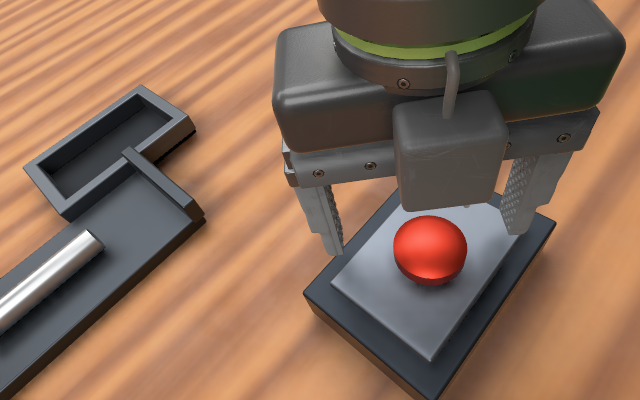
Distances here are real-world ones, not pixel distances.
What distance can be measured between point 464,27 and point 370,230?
0.616 feet

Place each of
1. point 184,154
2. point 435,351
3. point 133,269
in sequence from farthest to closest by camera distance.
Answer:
point 184,154 > point 133,269 > point 435,351

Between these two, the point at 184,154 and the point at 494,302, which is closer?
the point at 494,302

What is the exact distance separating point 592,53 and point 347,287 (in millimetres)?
174

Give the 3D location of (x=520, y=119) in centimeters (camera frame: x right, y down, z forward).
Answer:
(7.0, -2.8, 13.6)

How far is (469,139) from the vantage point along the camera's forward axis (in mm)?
114

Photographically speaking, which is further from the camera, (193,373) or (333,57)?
(193,373)

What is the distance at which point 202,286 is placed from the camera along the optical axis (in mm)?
313

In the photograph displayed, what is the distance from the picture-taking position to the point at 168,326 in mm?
298

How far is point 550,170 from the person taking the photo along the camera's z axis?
17.8 centimetres

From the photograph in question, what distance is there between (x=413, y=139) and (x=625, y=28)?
423 mm

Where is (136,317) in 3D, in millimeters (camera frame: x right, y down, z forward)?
(-144, 92, 308)

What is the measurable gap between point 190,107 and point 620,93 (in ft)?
1.409

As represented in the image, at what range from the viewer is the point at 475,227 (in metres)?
0.253

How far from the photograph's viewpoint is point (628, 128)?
32.5 centimetres

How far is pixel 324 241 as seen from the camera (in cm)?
22.6

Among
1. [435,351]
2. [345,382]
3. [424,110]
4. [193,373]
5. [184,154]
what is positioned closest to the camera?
[424,110]

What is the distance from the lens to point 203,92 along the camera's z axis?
0.465 meters

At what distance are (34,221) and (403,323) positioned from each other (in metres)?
0.375

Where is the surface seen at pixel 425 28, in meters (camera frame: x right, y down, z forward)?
(0.026, -0.042, 0.097)

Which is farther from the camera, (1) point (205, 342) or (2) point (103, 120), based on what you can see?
(2) point (103, 120)

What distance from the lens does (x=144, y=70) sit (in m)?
0.518

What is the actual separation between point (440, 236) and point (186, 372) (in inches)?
7.79
